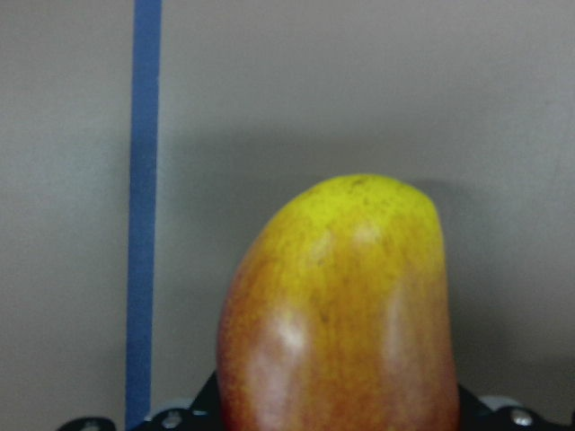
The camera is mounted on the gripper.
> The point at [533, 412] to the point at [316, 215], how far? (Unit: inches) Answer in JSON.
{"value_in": 2.8}
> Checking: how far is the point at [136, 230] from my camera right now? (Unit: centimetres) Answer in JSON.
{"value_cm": 14.9}
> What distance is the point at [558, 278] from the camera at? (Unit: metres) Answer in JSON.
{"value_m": 0.132}
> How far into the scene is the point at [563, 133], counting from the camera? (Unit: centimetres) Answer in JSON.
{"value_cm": 12.9}
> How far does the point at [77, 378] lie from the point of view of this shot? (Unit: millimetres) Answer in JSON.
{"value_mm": 156}
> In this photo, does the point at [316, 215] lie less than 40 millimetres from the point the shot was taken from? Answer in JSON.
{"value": false}
